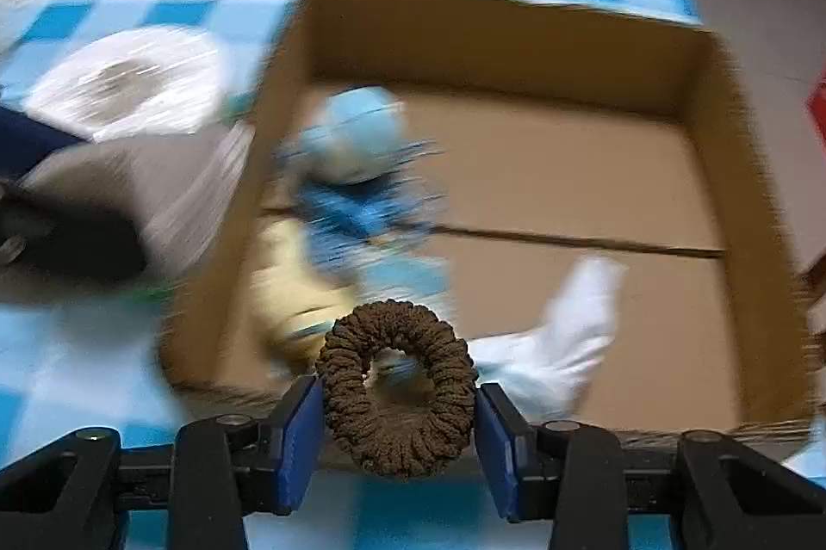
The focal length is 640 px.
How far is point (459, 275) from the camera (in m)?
0.305
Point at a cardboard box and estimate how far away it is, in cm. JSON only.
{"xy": [582, 128], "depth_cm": 37.1}
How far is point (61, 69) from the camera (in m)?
0.263
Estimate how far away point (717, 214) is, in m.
0.321
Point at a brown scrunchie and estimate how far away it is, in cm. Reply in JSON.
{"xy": [400, 443], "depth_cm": 15.3}
